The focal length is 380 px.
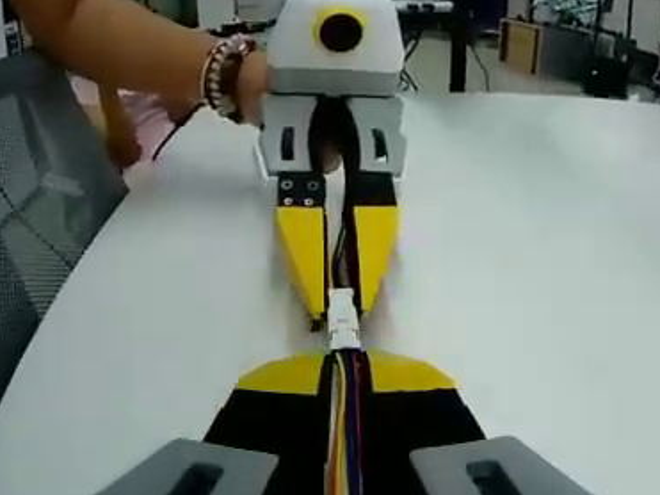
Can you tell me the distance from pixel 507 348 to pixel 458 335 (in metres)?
0.028

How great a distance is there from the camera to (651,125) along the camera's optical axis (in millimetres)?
461

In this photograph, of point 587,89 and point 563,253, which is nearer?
point 563,253

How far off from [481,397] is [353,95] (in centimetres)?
17.5

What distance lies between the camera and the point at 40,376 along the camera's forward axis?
0.527 feet

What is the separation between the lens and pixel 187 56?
0.266m

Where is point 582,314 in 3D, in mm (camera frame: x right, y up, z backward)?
(149, -46, -186)

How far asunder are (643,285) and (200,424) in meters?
0.279

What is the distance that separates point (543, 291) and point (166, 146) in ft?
1.417

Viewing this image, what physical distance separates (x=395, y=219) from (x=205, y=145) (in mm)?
336

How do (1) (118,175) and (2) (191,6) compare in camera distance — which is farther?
(2) (191,6)

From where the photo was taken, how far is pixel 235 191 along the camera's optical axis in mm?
326

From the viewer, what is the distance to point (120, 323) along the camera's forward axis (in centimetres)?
20.0

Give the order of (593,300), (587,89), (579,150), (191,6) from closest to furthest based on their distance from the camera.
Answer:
(593,300) → (579,150) → (587,89) → (191,6)

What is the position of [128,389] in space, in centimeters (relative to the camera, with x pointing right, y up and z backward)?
(-10.2, -7.6, -16.4)

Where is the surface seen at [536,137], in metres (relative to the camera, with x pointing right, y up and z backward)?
(0.260, 0.129, -0.406)

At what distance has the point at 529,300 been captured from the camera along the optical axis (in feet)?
0.662

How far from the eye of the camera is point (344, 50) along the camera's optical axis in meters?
0.175

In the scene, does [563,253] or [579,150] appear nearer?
[563,253]

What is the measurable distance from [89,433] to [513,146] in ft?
1.498

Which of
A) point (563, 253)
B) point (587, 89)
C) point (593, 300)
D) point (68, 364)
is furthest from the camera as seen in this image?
point (587, 89)

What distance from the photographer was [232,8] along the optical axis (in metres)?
5.124

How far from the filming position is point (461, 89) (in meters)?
0.719
